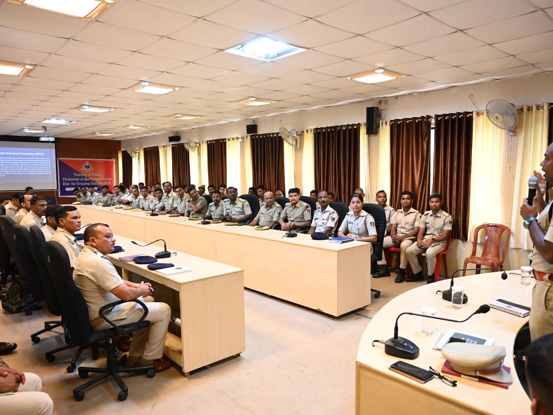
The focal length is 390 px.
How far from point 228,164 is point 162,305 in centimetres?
699

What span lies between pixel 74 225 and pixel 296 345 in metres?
2.18

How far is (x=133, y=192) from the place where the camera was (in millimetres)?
10295

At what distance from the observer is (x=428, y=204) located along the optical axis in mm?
5817

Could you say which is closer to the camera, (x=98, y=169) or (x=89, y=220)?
(x=89, y=220)

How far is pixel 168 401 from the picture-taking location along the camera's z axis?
2.55m

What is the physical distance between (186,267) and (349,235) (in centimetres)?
259

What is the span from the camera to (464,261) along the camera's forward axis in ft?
17.6

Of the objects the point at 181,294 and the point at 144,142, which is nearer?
the point at 181,294

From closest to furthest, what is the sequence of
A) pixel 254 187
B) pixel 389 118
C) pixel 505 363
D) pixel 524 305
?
pixel 505 363 < pixel 524 305 < pixel 389 118 < pixel 254 187

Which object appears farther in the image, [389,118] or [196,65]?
[389,118]

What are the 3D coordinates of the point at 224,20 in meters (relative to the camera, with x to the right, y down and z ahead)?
(-0.40, -1.43, 2.98)

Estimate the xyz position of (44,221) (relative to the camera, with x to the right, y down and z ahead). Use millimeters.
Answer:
(-3587, 221, 6053)

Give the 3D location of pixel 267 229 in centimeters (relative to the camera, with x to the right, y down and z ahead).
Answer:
(-11, 28, 513)

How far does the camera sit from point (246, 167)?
9.17 metres

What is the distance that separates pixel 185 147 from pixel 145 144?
284cm

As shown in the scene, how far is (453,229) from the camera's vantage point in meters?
5.50

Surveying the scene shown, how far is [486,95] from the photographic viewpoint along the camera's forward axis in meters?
5.14

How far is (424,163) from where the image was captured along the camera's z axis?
19.1ft

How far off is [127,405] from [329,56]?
3.49m

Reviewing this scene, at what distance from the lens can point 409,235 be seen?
221 inches

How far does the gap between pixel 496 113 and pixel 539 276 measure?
3.53 m

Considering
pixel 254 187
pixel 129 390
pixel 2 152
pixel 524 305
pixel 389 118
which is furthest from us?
pixel 2 152
